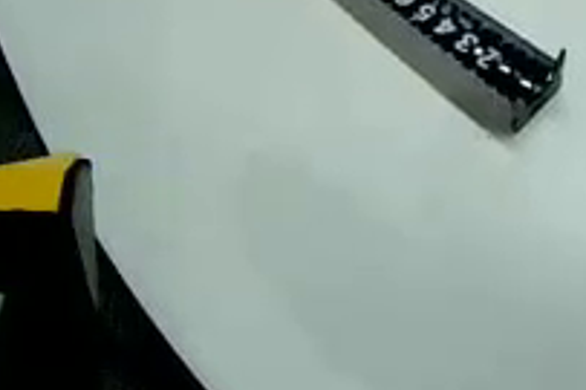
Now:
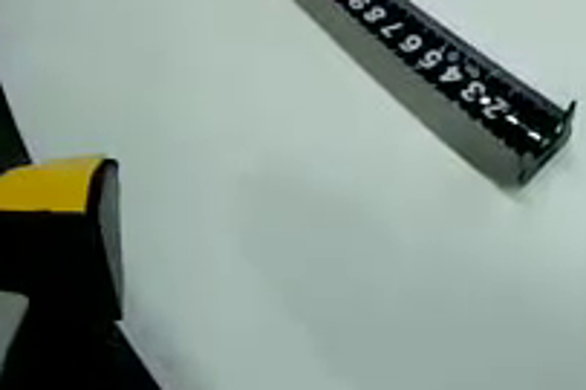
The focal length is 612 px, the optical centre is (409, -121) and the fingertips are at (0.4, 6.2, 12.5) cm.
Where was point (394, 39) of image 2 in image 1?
out of view
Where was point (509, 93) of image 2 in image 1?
[501, 44]
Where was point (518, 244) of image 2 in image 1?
[512, 194]
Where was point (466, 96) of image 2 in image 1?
[460, 48]
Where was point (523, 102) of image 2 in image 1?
[515, 52]
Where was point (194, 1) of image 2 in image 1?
out of view
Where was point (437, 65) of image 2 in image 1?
[431, 17]
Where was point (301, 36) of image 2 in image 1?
out of view
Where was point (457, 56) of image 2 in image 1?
[450, 8]
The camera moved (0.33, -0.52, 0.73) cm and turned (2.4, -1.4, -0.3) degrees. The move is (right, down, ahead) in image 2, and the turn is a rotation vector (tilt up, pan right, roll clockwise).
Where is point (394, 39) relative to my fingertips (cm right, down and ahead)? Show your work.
Match in image 1: out of view, so can't triangulate
Depth by eye ≈ 21.2 cm
Right of the camera ≈ -0.6 cm
Down from the camera ≈ 5.7 cm
Offset = (right, down, depth) - fingertips = (-0.6, 5.7, 21.2) - (0.4, 6.2, 12.5) = (-1.0, -0.5, 8.7) cm
Is that point where the fingertips would close? no
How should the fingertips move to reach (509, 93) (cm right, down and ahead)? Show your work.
Match in image 1: (501, 44)
Lens distortion: too large to triangulate
Depth by eye ≈ 18.5 cm
Right of the camera ≈ 3.2 cm
Down from the camera ≈ 6.8 cm
Offset = (right, down, depth) - fingertips = (3.2, 6.8, 18.5) - (0.4, 6.2, 12.5) = (2.8, 0.6, 6.0) cm
Is that point where the fingertips would close? no
